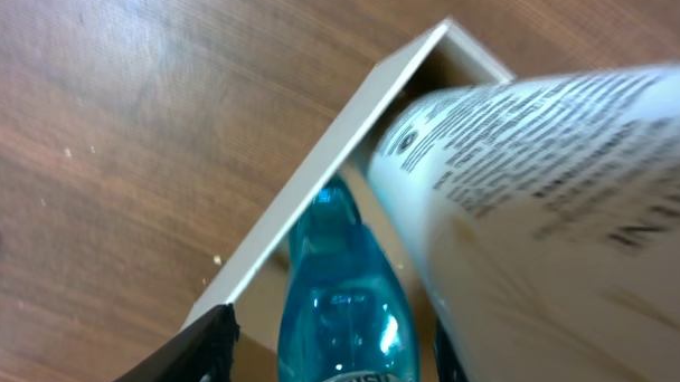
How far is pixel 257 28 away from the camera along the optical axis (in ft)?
0.648

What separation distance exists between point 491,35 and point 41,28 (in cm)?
24.4

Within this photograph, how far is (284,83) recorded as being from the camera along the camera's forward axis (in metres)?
0.204

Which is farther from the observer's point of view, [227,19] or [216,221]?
[216,221]

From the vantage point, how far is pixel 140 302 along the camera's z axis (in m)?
0.224

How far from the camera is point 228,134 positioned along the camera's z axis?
20.8 cm

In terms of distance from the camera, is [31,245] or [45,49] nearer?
[45,49]

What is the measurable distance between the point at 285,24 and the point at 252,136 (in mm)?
65

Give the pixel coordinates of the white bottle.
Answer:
(539, 204)

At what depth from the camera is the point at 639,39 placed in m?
0.214

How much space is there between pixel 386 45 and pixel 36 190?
21.7 centimetres

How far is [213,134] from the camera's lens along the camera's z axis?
0.207 meters

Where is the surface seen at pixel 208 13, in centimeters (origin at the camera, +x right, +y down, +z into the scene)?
(-7.1, -9.5, 19.4)

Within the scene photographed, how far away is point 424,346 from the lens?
0.245 metres

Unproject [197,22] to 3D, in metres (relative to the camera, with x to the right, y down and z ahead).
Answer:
(-0.077, -0.091, 0.194)

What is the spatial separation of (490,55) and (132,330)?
27.4cm

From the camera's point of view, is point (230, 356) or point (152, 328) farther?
point (152, 328)

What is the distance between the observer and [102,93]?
19.8 cm
